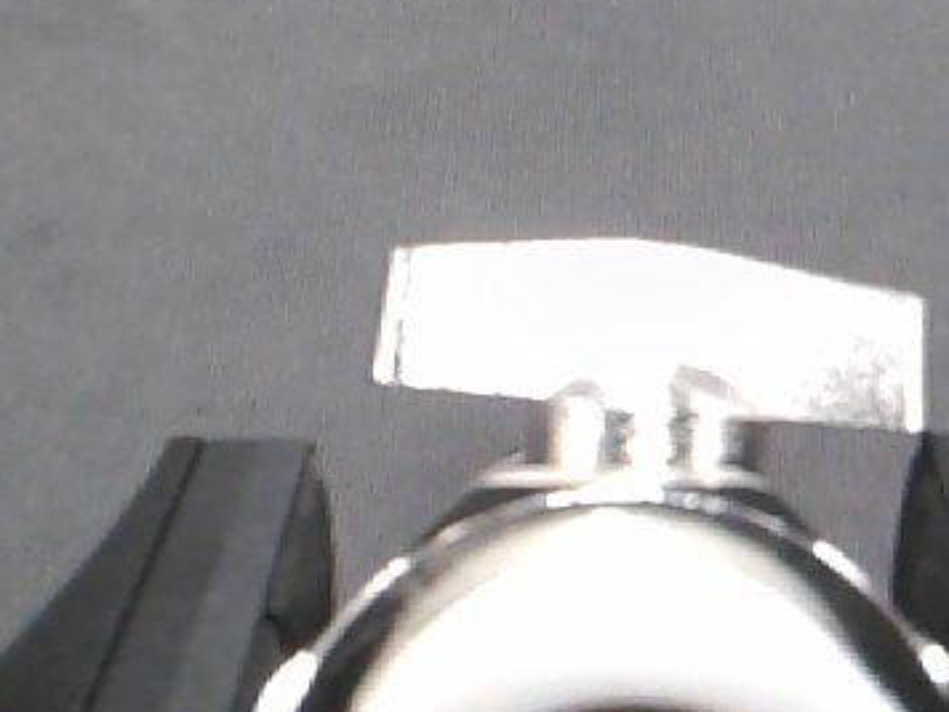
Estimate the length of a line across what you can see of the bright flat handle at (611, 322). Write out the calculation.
True size ≈ 6.5 cm
Endpoints: (385, 300), (923, 354)
Apparent size = sqrt((923 - 385)^2 + (354 - 300)^2) = 541 px
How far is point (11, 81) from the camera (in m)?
0.505
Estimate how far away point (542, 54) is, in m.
0.521
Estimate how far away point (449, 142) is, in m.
0.483
